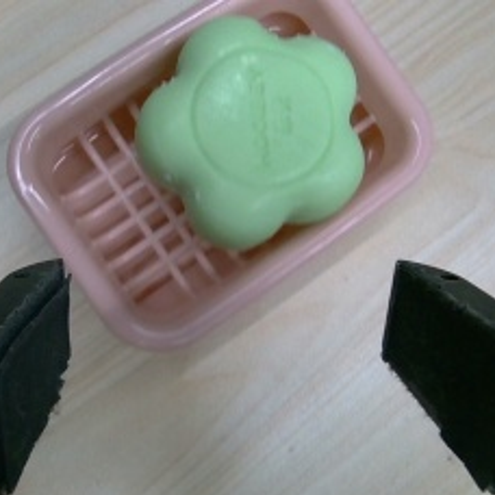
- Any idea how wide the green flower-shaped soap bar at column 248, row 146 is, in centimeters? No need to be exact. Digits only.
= 6
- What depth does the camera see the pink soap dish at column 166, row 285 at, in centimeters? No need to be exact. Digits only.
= 16
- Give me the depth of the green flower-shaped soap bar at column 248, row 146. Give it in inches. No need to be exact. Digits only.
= 5
